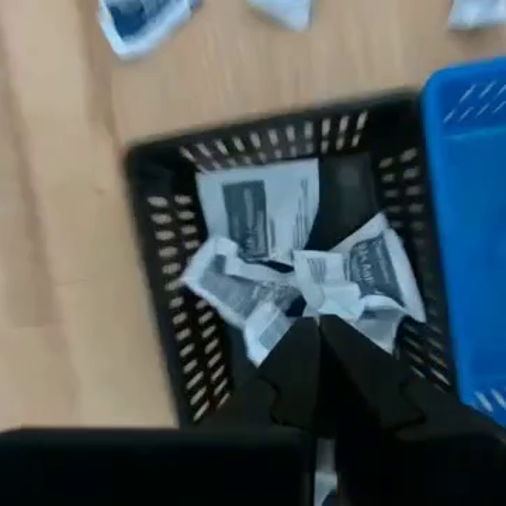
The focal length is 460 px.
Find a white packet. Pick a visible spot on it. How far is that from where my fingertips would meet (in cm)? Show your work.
Where the fingertips would meet: at (313, 334), depth ~ 10.9 cm
White packet: at (257, 198), depth ~ 20.7 cm
Ahead = object depth - fingertip depth = 20.7 - 10.9 = 9.8 cm
Right of the fingertips ~ -1.6 cm
Down from the fingertips ~ -4.5 cm
Straight-line distance = sqrt(ahead**2 + right**2 + down**2) = sqrt(9.8**2 + (-1.6)**2 + (-4.5)**2) = 10.9 cm
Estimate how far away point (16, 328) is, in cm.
23.3
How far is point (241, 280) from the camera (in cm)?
19.7
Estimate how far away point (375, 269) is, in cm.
19.2
